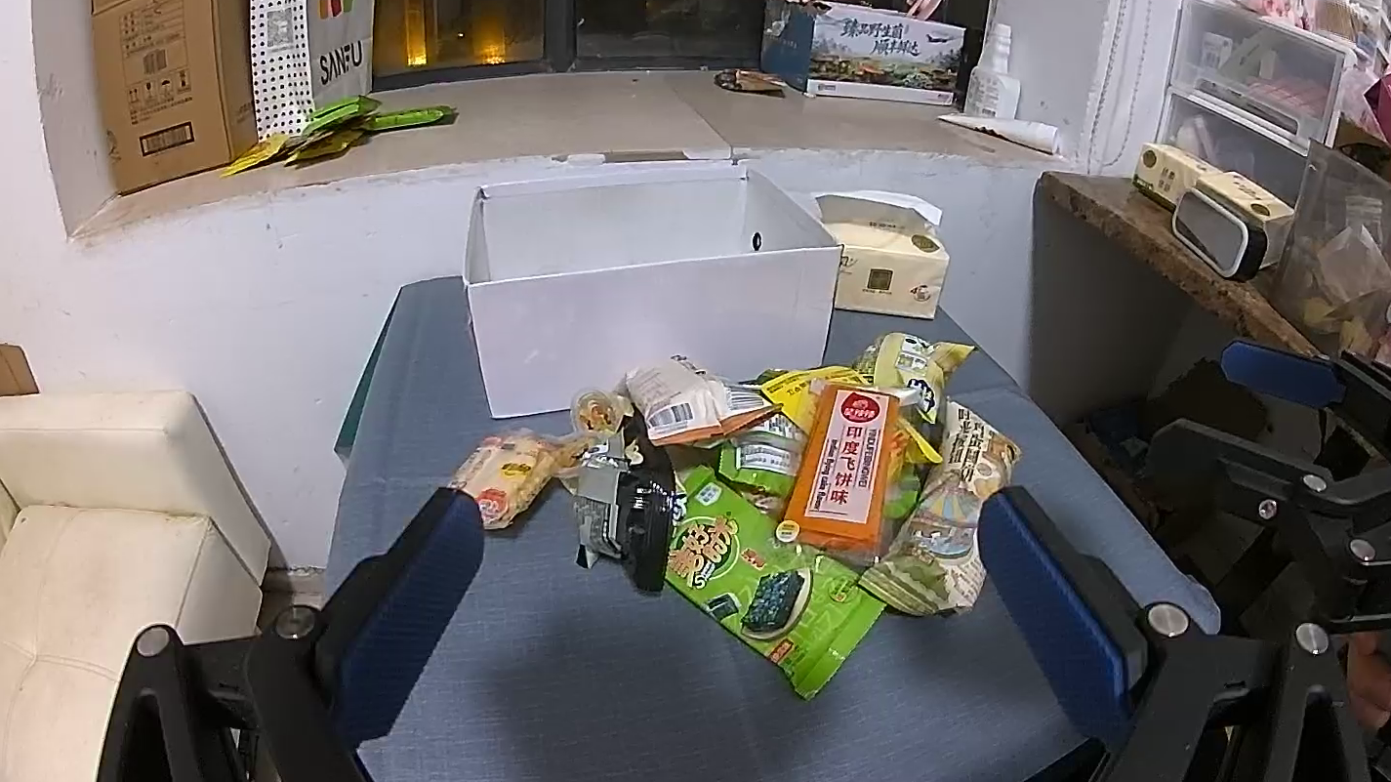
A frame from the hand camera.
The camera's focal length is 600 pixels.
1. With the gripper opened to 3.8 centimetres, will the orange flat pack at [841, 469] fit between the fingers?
No
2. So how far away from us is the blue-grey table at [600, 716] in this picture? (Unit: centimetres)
25.7
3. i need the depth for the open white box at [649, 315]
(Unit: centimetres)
43.9
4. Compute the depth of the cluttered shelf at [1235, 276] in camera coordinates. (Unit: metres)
0.513
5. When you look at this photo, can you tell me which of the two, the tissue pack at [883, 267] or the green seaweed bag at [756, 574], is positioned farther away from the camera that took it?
tissue pack
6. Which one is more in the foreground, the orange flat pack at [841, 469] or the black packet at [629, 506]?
black packet
